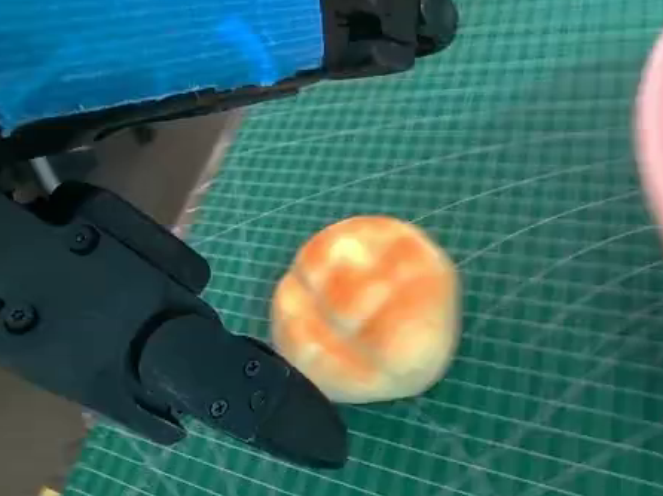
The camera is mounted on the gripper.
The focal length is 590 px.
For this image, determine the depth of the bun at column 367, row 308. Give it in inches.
Roughly 8.5 in from the viewpoint.
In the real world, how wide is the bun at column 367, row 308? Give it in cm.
7.6 cm wide.
